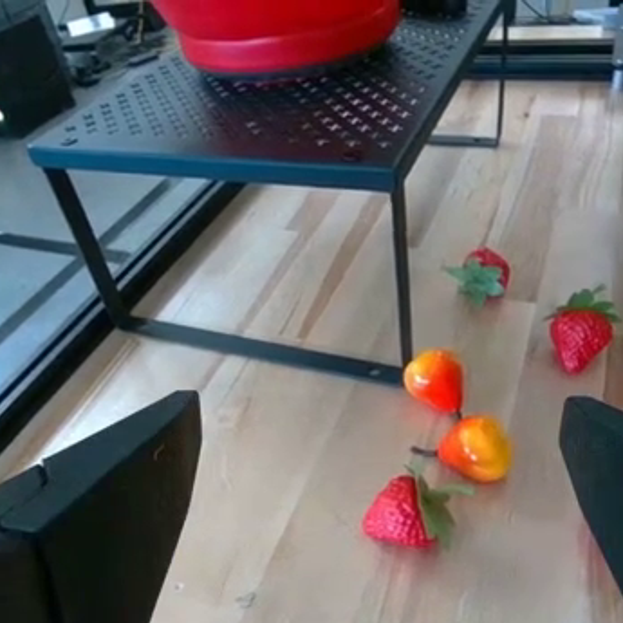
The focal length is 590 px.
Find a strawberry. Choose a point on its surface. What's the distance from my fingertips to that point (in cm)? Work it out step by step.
Where the fingertips would meet: pixel (388, 432), depth ≈ 11.0 cm
Strawberry: pixel (585, 316), depth ≈ 32.4 cm
Ahead = object depth − fingertip depth = 32.4 − 11.0 = 21.4 cm
Right of the fingertips ≈ 13.0 cm
Down from the fingertips ≈ -2.6 cm
Total distance = √(ahead² + right² + down²) = √(21.4² + 13.0² + (-2.6)²) = 25.2 cm
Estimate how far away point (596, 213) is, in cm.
44.2
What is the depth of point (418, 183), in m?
0.510
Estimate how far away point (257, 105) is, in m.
0.329
